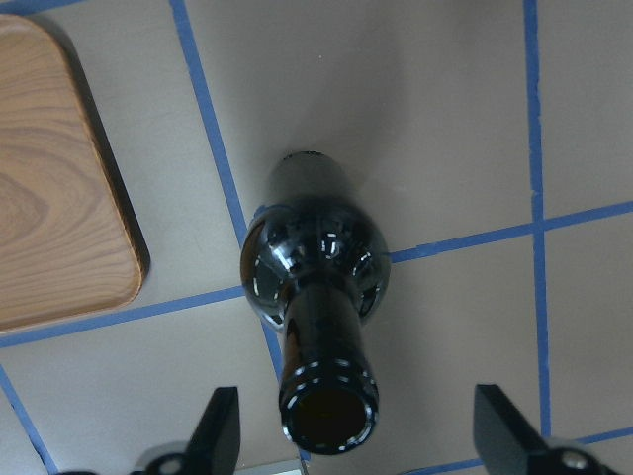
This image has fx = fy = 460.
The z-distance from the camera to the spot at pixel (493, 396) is 14 centimeters.
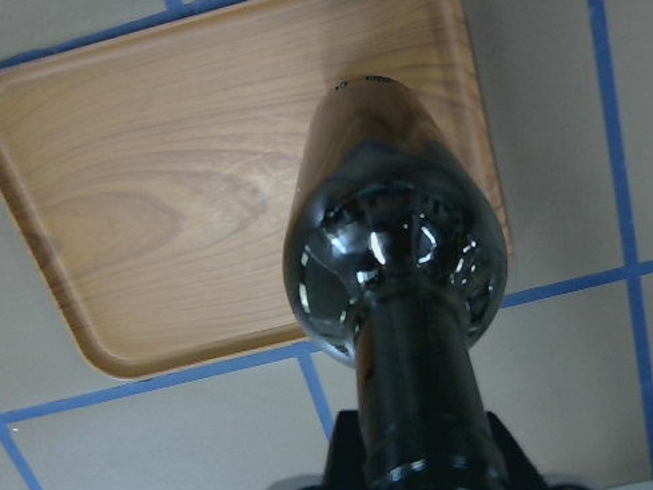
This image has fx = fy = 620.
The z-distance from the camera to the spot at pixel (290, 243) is 20 centimeters.
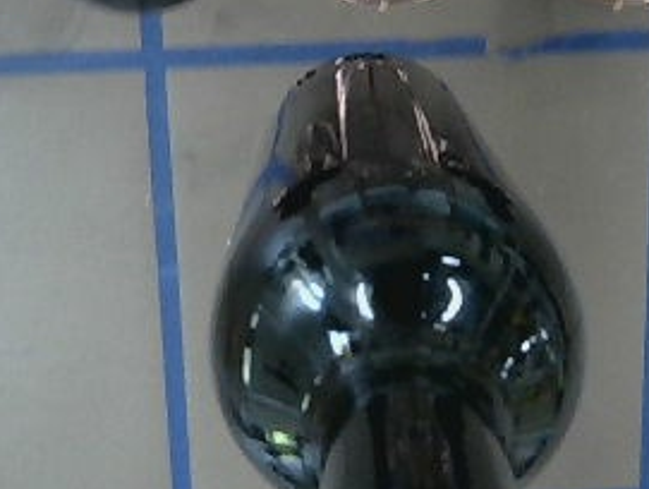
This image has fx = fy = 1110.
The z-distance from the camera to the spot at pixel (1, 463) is 56 centimeters.
